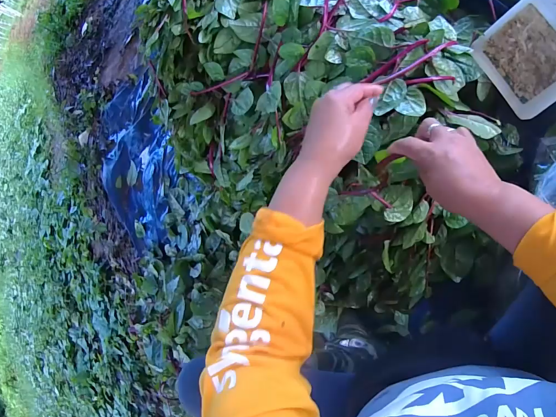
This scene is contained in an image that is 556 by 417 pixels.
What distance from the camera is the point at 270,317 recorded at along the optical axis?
0.325 m

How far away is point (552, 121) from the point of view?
1.701 ft

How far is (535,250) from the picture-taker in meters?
0.250

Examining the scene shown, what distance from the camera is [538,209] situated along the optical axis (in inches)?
10.18

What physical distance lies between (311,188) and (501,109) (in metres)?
0.513

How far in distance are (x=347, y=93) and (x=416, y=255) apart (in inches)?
15.35

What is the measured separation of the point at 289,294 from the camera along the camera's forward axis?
0.338 meters

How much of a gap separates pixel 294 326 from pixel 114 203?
137.0 cm

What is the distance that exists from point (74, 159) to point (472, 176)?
190.3 cm

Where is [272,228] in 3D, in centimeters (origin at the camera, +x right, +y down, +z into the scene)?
(-0.5, 2.1, 35.3)

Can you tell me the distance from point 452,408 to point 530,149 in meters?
0.590

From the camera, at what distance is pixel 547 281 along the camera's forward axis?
251 mm

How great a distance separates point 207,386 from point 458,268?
0.566 metres

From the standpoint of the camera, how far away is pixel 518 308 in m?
0.369

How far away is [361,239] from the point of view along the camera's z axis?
25.60 inches

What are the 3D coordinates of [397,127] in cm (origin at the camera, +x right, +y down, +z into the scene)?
(18.1, -12.7, 48.9)

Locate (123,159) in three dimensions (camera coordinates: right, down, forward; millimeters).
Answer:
(-716, -211, 1416)

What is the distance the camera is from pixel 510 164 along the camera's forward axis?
57.6 cm
